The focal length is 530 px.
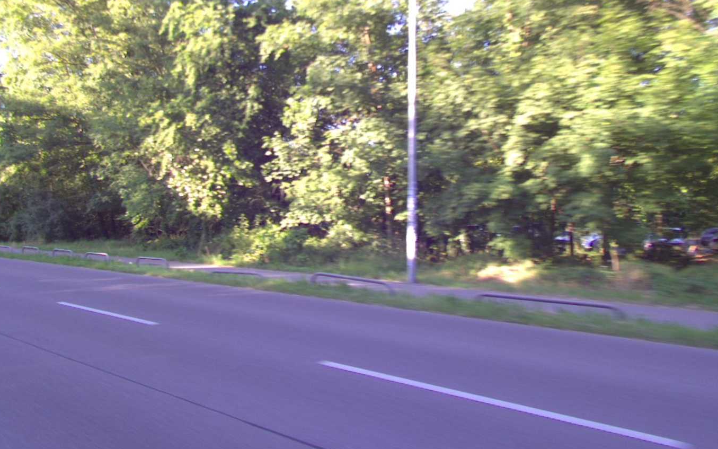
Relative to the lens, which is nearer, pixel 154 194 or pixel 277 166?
pixel 154 194

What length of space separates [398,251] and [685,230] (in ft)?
24.0

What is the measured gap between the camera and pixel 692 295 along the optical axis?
10.5 metres

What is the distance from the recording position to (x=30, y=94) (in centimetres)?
2665

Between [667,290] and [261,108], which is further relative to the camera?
[261,108]

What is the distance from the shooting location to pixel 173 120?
1886cm

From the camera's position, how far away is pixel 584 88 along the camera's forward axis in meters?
12.5

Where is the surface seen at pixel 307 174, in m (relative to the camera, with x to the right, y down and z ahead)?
(-1.95, -1.82, 19.76)

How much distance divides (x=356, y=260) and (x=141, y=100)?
38.2ft

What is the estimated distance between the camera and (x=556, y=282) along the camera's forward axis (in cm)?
1216

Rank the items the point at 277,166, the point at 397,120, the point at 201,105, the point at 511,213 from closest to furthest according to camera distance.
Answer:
1. the point at 511,213
2. the point at 397,120
3. the point at 277,166
4. the point at 201,105

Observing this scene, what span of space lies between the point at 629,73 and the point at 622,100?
0.68m

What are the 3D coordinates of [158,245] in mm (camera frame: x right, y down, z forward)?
(-10144, 1049, 26163)

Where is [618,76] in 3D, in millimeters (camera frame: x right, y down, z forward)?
(5541, -3107, 11675)

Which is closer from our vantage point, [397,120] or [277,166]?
[397,120]

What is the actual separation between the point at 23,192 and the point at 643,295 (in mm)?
34884

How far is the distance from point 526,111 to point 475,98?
118 cm

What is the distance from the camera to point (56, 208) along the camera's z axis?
29700 millimetres

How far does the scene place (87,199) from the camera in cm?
3222

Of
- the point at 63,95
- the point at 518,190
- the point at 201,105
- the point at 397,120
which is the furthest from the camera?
the point at 63,95

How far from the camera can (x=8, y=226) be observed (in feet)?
102

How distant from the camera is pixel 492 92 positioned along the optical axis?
40.7ft

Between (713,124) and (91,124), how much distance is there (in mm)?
24101
